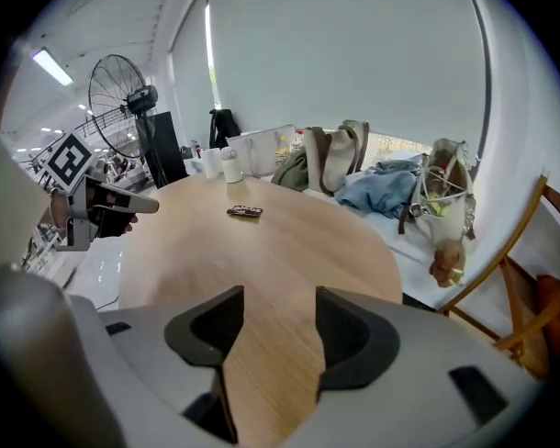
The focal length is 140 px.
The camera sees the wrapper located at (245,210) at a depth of 33.2 centimeters.
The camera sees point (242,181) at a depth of 52.6 centimeters.
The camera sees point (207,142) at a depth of 150.6 centimeters.
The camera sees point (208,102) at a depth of 107.6 centimeters.
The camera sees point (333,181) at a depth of 50.0 centimeters.
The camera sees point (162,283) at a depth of 18.1 centimeters.
